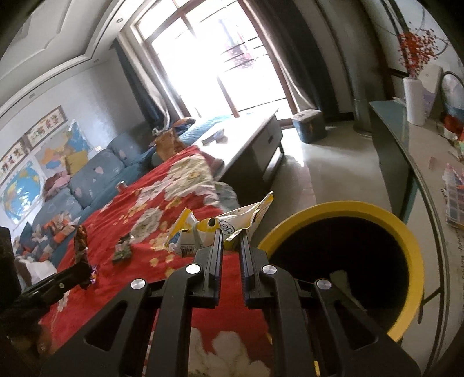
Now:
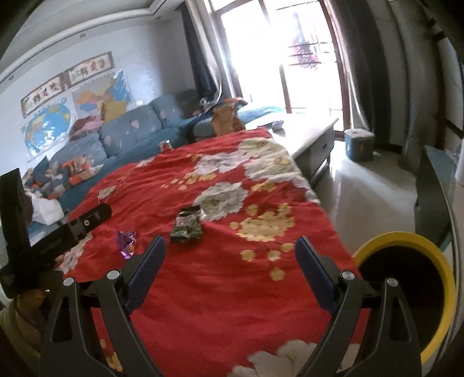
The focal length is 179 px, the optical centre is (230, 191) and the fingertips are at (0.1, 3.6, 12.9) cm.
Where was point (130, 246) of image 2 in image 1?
[93, 275]
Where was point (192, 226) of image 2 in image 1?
[125, 249]
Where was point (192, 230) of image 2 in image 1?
[125, 252]
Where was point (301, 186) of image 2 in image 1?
[202, 193]
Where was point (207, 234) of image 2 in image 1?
[134, 252]
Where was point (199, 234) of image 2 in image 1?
[129, 254]
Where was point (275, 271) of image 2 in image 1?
[168, 270]
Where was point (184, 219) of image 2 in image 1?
[121, 246]
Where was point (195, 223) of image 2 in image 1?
[127, 246]
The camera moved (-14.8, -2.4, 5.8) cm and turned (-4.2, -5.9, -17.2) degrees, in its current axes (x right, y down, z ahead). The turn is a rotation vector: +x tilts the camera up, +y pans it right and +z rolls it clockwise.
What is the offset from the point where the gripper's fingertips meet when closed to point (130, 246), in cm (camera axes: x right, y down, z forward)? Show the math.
Match in image 1: (93, 275)
Lens distortion: too large to triangulate
Estimated depth ≈ 26.4 cm
Right of the camera ≈ -17.4 cm
Down from the camera ≈ 9.7 cm
From the fingertips = (right, down, depth) − fingertips = (-17.4, 9.7, 26.4) − (0.1, 3.6, 12.9) = (-17.5, 6.1, 13.5) cm
Would the fingertips close on that exact spot? no
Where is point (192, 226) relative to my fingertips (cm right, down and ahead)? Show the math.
Match in image 1: (125, 249)
Lens distortion: too large to triangulate
Estimated depth ≈ 27.8 cm
Right of the camera ≈ -6.0 cm
Down from the camera ≈ 5.7 cm
From the fingertips = (right, down, depth) − fingertips = (-6.0, 5.7, 27.8) − (0.1, 3.6, 12.9) = (-6.1, 2.1, 14.9) cm
Would the fingertips close on that exact spot? no
